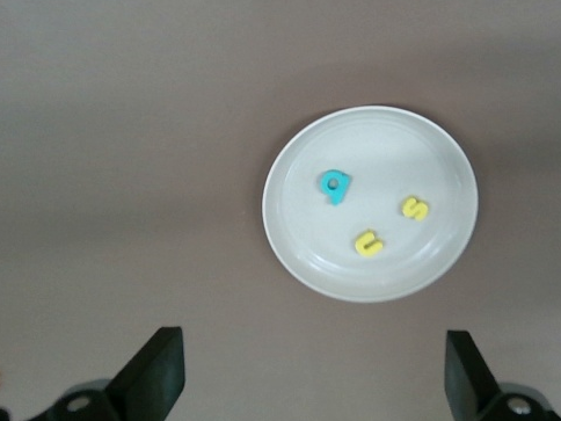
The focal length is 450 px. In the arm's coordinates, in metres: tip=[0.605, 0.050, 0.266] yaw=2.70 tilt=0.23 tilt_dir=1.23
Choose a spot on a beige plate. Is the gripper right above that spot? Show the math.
Beige plate: pixel (439, 157)
Where the gripper would land: (326, 147)
Gap right in the image ~ 0.104 m
Gap up in the image ~ -0.011 m
Image right, in the arm's axes = (cos(yaw), sin(yaw)) = (cos(2.70), sin(2.70)) = (-0.904, 0.427)
Image up, in the arm's axes = (-sin(yaw), cos(yaw)) = (-0.427, -0.904)
Move = gap right * image right + gap up * image up = 0.104 * (-0.904, 0.427) + (-0.011) * (-0.427, -0.904) = (-0.089, 0.054) m
Goal = tip + move = (0.605, 0.050) + (-0.089, 0.054) = (0.516, 0.104) m
Distance to move = sqrt((-0.089)**2 + 0.054**2) = 0.104 m
Lined up (within 0.02 m)? 0.104 >= 0.02, so no
